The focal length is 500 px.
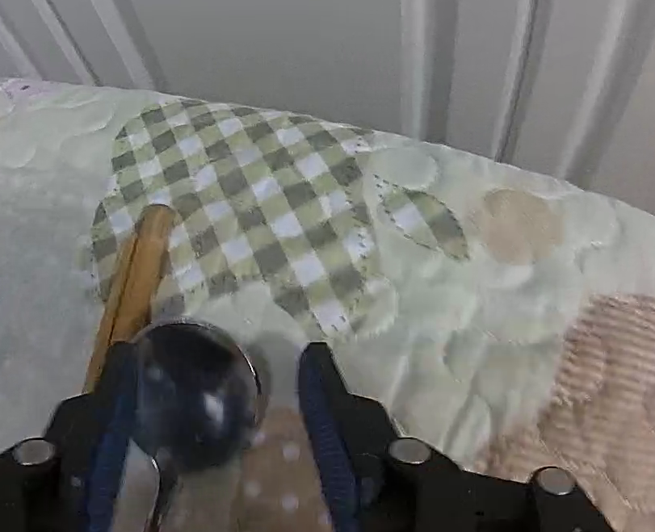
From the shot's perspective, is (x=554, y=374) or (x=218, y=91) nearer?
(x=554, y=374)

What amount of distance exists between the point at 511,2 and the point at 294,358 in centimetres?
31.9

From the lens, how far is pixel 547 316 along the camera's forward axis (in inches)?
5.26

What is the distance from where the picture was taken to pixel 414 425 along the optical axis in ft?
0.410

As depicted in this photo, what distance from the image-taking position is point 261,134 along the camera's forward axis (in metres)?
0.169

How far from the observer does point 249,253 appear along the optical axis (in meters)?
0.150

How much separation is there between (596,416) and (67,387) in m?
0.155

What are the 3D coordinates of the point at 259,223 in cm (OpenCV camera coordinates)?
(-2.1, -1.3, 15.4)

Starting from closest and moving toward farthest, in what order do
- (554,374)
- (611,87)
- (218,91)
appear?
(554,374)
(611,87)
(218,91)

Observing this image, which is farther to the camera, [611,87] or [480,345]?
[611,87]

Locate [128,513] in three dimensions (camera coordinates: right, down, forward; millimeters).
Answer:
(-51, 70, 117)

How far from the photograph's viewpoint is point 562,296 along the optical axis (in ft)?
0.444

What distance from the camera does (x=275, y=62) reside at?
16.71 inches

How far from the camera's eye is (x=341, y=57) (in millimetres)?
404

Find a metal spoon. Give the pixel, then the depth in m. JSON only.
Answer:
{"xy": [200, 394], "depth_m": 0.111}

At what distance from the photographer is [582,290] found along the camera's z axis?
0.136 meters

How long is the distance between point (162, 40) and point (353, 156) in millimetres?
352

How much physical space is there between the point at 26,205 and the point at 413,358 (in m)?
0.153

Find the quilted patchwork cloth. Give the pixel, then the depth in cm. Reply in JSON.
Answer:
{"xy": [527, 265], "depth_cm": 14.0}
